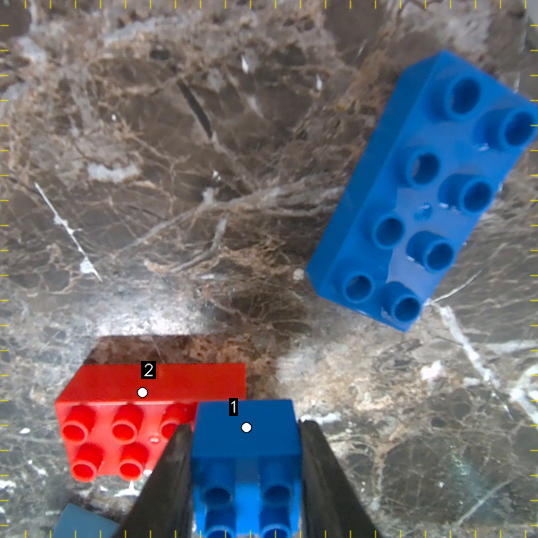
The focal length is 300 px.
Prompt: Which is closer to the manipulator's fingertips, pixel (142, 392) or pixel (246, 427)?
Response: pixel (246, 427)

